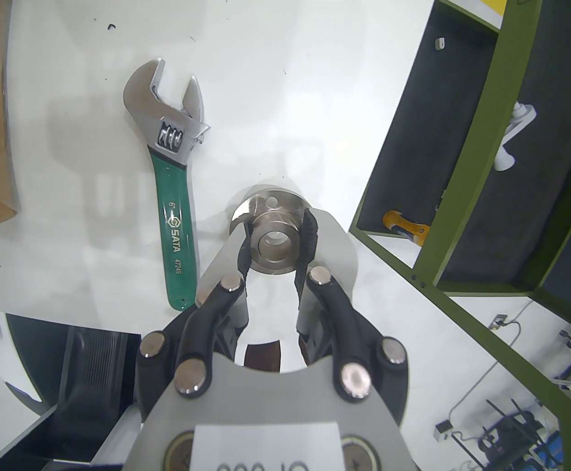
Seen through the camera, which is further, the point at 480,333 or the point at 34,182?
the point at 480,333

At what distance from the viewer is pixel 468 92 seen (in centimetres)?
61.6

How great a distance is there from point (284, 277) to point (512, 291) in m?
0.668

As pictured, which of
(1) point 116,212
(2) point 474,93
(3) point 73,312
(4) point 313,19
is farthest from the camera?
(2) point 474,93

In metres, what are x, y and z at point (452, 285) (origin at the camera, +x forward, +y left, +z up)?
(0.465, -0.356, -0.107)

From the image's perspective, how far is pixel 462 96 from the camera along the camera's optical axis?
0.617 m

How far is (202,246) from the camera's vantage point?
151 millimetres

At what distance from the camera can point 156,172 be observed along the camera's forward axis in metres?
0.121

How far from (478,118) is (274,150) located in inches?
16.20

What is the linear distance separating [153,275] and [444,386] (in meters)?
2.112

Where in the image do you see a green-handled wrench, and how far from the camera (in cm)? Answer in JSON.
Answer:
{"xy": [172, 178], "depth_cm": 12.4}

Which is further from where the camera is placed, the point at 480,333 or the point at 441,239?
the point at 441,239

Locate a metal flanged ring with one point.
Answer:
(273, 242)

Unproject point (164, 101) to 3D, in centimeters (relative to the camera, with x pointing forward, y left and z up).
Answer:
(11.2, 6.7, 7.3)

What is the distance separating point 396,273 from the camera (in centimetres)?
100.2

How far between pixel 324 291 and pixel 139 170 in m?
0.125

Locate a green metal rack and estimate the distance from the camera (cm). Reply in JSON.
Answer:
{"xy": [472, 178], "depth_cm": 34.9}

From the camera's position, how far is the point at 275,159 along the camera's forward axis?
134 millimetres

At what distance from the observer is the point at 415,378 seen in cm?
138.2

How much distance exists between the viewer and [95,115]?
0.108 meters
